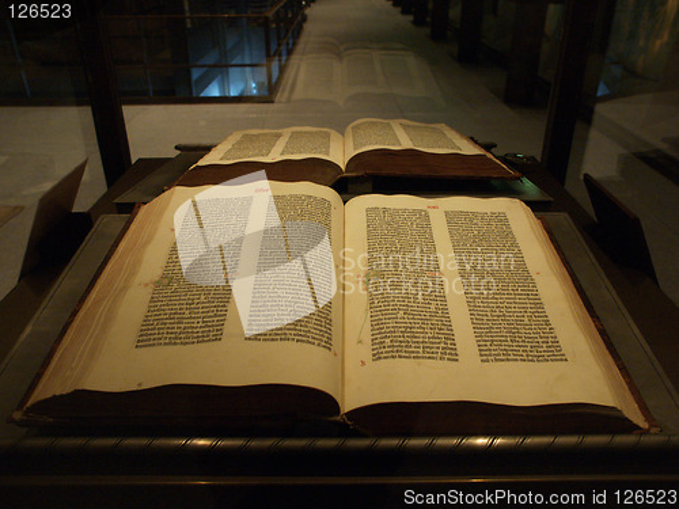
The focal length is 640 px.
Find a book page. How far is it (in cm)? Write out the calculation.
Location: (208, 304)
Opposite edges: (31, 399), (338, 253)
Size in the image = √((338 − 31)² + (399 − 253)²) = 340 px
Real size ≈ 40.3 cm
Depth = focal length × real size ÷ size in the image = 640 × 40.3 ÷ 340 = 75.9 cm
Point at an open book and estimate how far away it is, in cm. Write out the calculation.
Location: (336, 322)
Opposite edges: (75, 316), (596, 333)
Size in the image = √((596 − 75)² + (333 − 316)²) = 521 px
Real size ≈ 61.6 cm
Depth = focal length × real size ÷ size in the image = 640 × 61.6 ÷ 521 = 75.7 cm
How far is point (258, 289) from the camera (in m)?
0.780
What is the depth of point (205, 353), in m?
0.697
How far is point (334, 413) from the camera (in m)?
0.672
